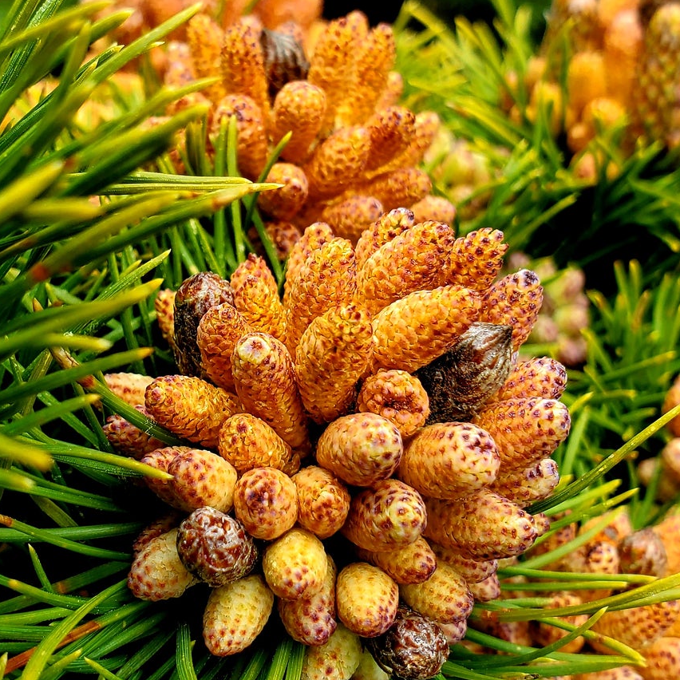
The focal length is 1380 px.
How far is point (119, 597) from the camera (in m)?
0.114
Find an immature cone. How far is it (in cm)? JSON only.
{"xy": [659, 69], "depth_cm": 17.3}
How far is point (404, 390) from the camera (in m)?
0.112
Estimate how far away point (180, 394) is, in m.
0.111
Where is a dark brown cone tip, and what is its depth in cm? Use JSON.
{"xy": [192, 315], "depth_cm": 11.8}
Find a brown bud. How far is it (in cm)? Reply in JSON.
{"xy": [469, 373], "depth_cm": 11.5}
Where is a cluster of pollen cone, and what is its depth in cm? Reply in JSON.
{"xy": [350, 446], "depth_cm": 10.8}
